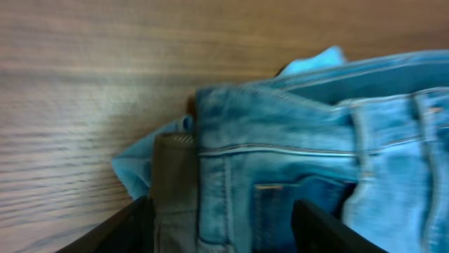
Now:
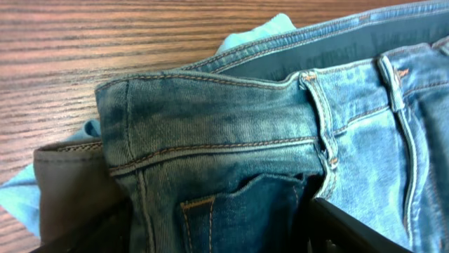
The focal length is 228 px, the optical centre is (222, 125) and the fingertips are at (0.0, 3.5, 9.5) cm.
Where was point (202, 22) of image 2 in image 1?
[270, 48]
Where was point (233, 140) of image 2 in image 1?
[296, 145]
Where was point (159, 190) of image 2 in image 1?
[241, 172]
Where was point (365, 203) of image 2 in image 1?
[391, 216]
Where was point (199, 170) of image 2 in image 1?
[271, 163]
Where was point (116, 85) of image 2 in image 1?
[217, 92]
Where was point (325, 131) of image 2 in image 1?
[362, 149]
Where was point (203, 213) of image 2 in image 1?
[271, 196]
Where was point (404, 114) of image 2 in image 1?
[432, 146]
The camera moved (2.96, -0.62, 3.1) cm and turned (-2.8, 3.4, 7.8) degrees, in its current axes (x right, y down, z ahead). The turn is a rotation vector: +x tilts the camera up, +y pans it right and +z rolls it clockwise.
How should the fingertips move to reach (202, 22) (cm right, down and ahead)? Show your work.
In image 1: (270, 48)
Lens distortion: small
With the camera's turn undone = (270, 48) rotated by (2.8, -3.4, -7.8) degrees = (245, 31)
Parallax in x = 245 - 202 = 43 px
Pixels from centre = 245 - 222 = 23 px
Depth = (focal length · move right - pixels from centre · move ahead) / parallax = (228 · 2.96 - 23 · 3.1) / 43 = (674.88 - 71.3) / 43 = 603.58 / 43 = 14.0 cm
Right of the camera = (x - centre x) · depth / focal length = (202 - 222) · 14.0 / 228 = -1.2 cm
Down from the camera = (y - centre y) · depth / focal length = (22 - 125) · 14.0 / 228 = -6.3 cm
From the fingertips = (right, down, depth) - fingertips = (-1.2, -6.3, 14.0) - (0.0, 3.5, 9.5) = (-1.2, -9.8, 4.5) cm
Would closing now pinch that exact spot? no
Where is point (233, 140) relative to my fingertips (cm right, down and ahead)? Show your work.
In image 1: (296, 145)
Lens distortion: small
With the camera's turn undone = (296, 145) rotated by (2.8, -3.4, -7.8) degrees = (282, 124)
Parallax in x = 282 - 233 = 49 px
Pixels from centre = 282 - 222 = 60 px
Depth = (focal length · move right - pixels from centre · move ahead) / parallax = (228 · 2.96 - 60 · 3.1) / 49 = (674.88 - 186) / 49 = 488.88 / 49 = 10.0 cm
Right of the camera = (x - centre x) · depth / focal length = (233 - 222) · 10.0 / 228 = 0.5 cm
Down from the camera = (y - centre y) · depth / focal length = (140 - 125) · 10.0 / 228 = 0.7 cm
From the fingertips = (right, down, depth) - fingertips = (0.5, 0.7, 10.0) - (0.0, 3.5, 9.5) = (0.5, -2.8, 0.5) cm
Would closing now pinch that exact spot? no
